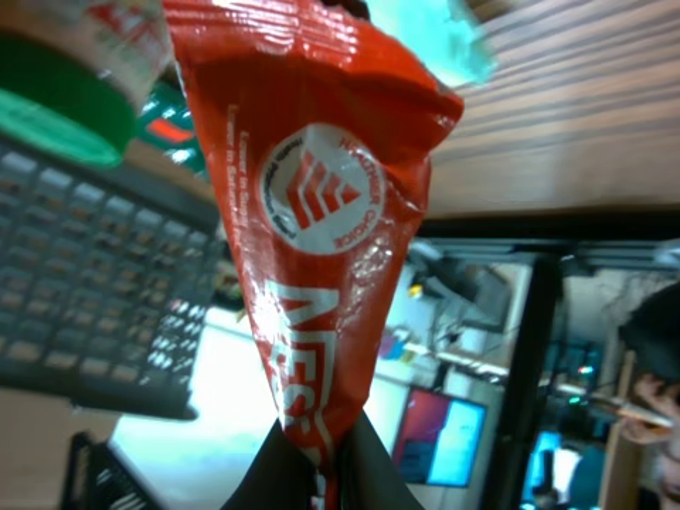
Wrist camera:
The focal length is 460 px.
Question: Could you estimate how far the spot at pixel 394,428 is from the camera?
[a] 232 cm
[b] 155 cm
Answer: [b]

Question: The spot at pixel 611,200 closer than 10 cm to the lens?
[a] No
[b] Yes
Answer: [a]

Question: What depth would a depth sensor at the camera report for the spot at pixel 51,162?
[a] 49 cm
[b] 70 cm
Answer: [a]

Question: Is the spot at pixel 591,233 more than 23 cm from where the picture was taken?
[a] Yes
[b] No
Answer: [a]

